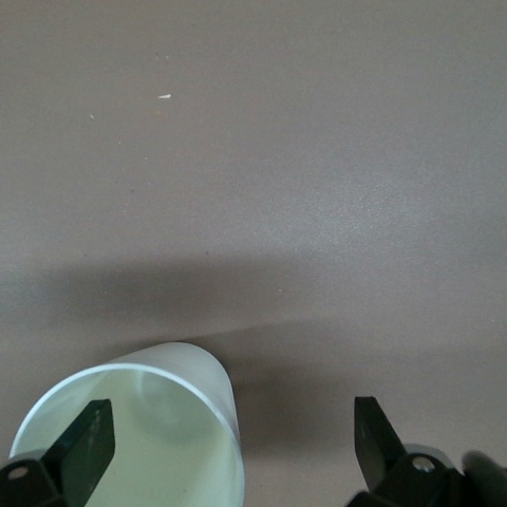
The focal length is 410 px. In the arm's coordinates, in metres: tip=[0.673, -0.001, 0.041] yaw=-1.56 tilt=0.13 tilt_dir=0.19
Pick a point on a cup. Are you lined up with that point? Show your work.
Cup: pixel (176, 458)
Spot straight below the gripper: (233, 403)
Gap right in the picture ~ -0.032 m
Gap up in the picture ~ -0.042 m
Picture right, in the arm's axes = (cos(yaw), sin(yaw)) = (cos(-1.56), sin(-1.56)) = (0.011, -1.000)
Picture up, in the arm's axes = (-sin(yaw), cos(yaw)) = (1.000, 0.011)
Move = gap right * picture right + gap up * picture up = -0.032 * (0.011, -1.000) + (-0.042) * (1.000, 0.011) = (-0.042, 0.032) m
New position = tip + move = (0.673, -0.001) + (-0.042, 0.032) = (0.631, 0.031) m
Length of the move = sqrt((-0.042)**2 + 0.032**2) = 0.053 m
Lined up (within 0.02 m)? 0.053 >= 0.02, so no
